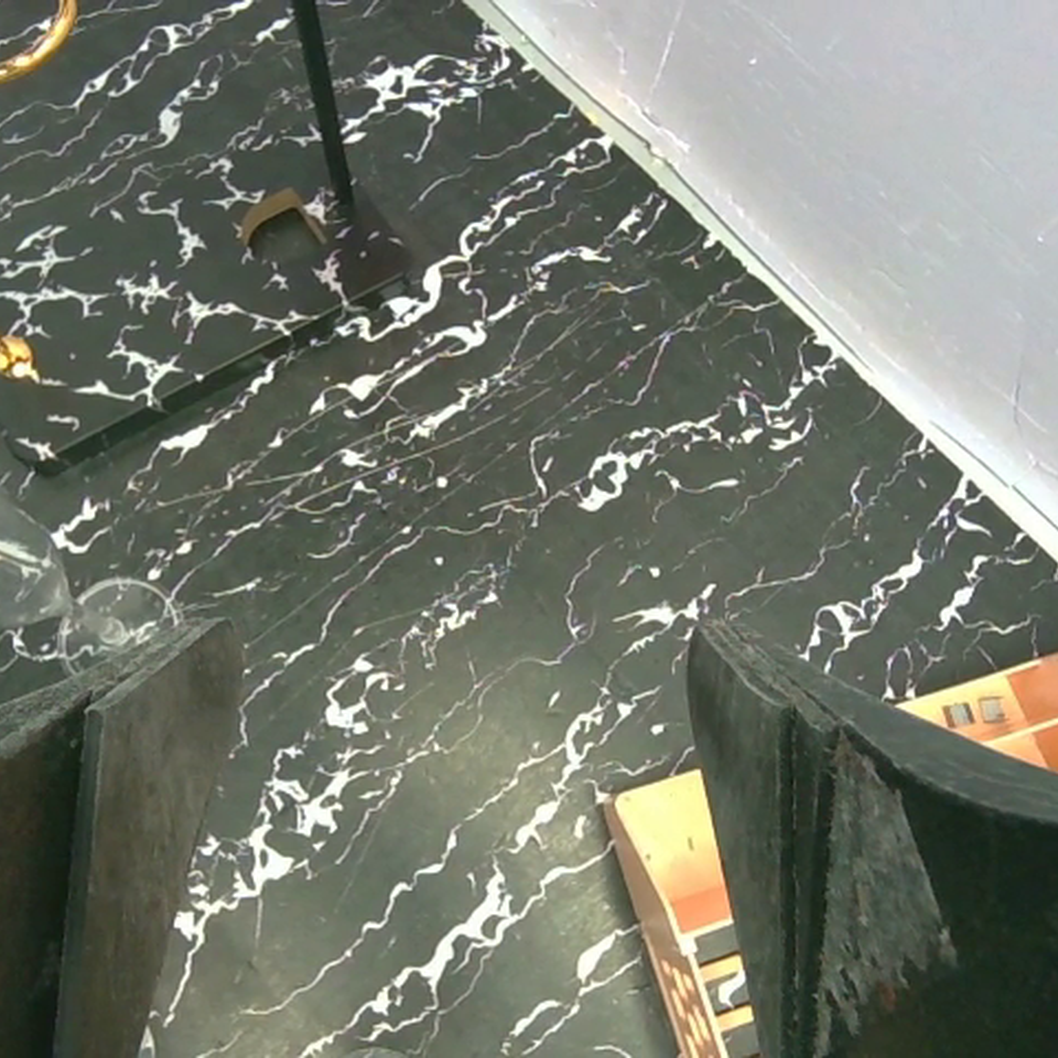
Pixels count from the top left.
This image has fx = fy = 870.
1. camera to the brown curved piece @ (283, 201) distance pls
554 millimeters
